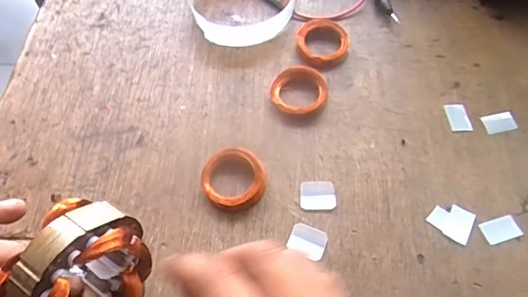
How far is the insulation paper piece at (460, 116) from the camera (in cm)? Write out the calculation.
Edges: (452, 104), (462, 131)
Actual span ≈ 2.3 cm
Span in the image = √((462 - 452)² + (131 - 104)²) = 29 px
Focal length ≈ 460 px
Depth = focal length · actual span / span in the image = 460 · 2.3 / 29 = 36.5 cm
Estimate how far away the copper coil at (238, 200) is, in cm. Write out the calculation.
Edges: (200, 179), (266, 179)
Actual span ≈ 4.7 cm
Span in the image = 266 - 200 = 66 px
Depth = focal length · actual span / span in the image = 460 · 4.7 / 66 = 32.8 cm
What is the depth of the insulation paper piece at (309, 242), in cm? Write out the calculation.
Edges: (290, 235), (325, 248)
Actual span ≈ 2.5 cm
Span in the image = √((325 - 290)² + (248 - 235)²) = 37 px
Depth = focal length · actual span / span in the image = 460 · 2.5 / 37 = 31.1 cm
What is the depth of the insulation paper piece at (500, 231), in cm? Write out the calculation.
Edges: (483, 235), (516, 224)
Actual span ≈ 2.4 cm
Span in the image = √((516 - 483)² + (235 - 224)²) = 35 px
Depth = focal length · actual span / span in the image = 460 · 2.4 / 35 = 31.5 cm
